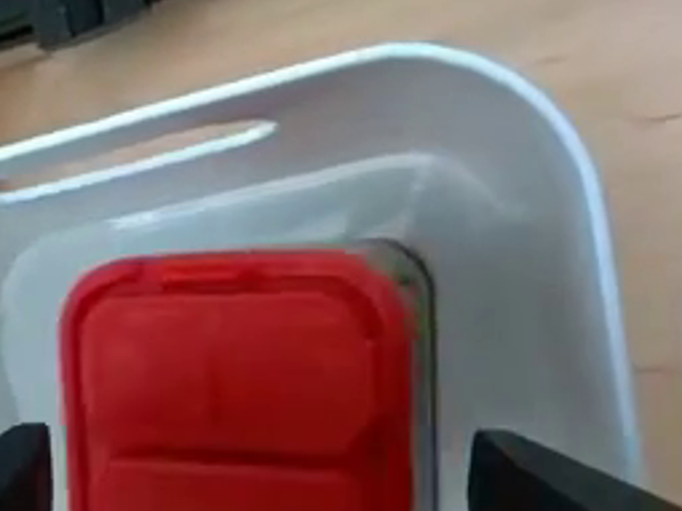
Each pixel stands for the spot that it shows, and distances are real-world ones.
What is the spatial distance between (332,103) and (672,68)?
8.1cm

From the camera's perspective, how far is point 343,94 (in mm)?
137

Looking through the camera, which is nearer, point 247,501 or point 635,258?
point 247,501

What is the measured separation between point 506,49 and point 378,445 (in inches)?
4.29

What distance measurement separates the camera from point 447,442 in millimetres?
198

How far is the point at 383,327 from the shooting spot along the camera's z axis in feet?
0.377

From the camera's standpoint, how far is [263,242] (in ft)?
0.658

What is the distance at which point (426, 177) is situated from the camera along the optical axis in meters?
0.195

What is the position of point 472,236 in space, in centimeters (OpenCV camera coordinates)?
(2.7, -0.4, 19.7)

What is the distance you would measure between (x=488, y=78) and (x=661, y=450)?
108 mm

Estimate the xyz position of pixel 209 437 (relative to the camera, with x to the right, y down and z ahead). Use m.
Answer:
(-0.018, 0.025, 0.117)

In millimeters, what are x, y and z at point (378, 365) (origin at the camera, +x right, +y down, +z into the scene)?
(4, 14, 115)

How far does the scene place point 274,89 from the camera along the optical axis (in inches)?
4.95

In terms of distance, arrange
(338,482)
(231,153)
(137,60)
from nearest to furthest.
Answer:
1. (338,482)
2. (231,153)
3. (137,60)

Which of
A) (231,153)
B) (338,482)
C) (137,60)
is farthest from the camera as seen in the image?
(137,60)

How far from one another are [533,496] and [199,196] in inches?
4.98

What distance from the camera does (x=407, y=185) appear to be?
0.196m

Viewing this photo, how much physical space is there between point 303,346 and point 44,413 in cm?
12.3

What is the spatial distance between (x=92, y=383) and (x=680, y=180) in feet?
0.421

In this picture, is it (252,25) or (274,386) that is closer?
(274,386)

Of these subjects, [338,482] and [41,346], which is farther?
[41,346]

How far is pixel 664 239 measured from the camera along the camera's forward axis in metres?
0.192

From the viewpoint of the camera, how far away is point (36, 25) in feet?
0.626
